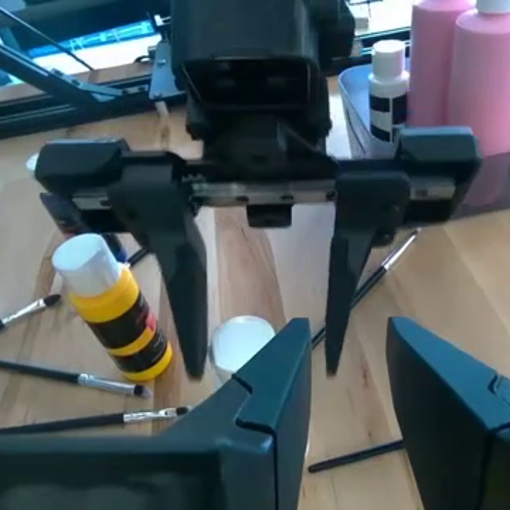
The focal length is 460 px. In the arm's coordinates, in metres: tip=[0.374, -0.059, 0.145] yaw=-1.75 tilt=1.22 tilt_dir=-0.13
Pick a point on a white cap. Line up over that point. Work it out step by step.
White cap: pixel (84, 261)
Where the gripper would land: below the picture
Error right in the picture ~ -0.131 m
Error up in the picture ~ 0.097 m
Picture right, in the arm's axes = (cos(yaw), sin(yaw)) = (cos(-1.75), sin(-1.75)) = (-0.178, -0.984)
Picture up, in the arm's axes = (-sin(yaw), cos(yaw)) = (0.984, -0.178)
Move = error right * picture right + error up * picture up = -0.131 * (-0.178, -0.984) + 0.097 * (0.984, -0.178) = (0.119, 0.112) m
Goal = tip + move = (0.374, -0.059) + (0.119, 0.112) = (0.493, 0.053) m
Distance to move = sqrt(0.119**2 + 0.112**2) = 0.163 m
Lined up before the move (within 0.02 m)? 0.163 >= 0.02, so no
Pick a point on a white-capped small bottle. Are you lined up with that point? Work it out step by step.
White-capped small bottle: pixel (390, 77)
Where the gripper would land: below the picture
Error right in the picture ~ 0.040 m
Error up in the picture ~ 0.273 m
Picture right, in the arm's axes = (cos(yaw), sin(yaw)) = (cos(-1.75), sin(-1.75)) = (-0.178, -0.984)
Picture up, in the arm's axes = (-sin(yaw), cos(yaw)) = (0.984, -0.178)
Move = error right * picture right + error up * picture up = 0.040 * (-0.178, -0.984) + 0.273 * (0.984, -0.178) = (0.262, -0.088) m
Goal = tip + move = (0.374, -0.059) + (0.262, -0.088) = (0.636, -0.147) m
Distance to move = sqrt(0.262**2 + (-0.088)**2) = 0.276 m
Lined up (within 0.02 m)? 0.276 >= 0.02, so no
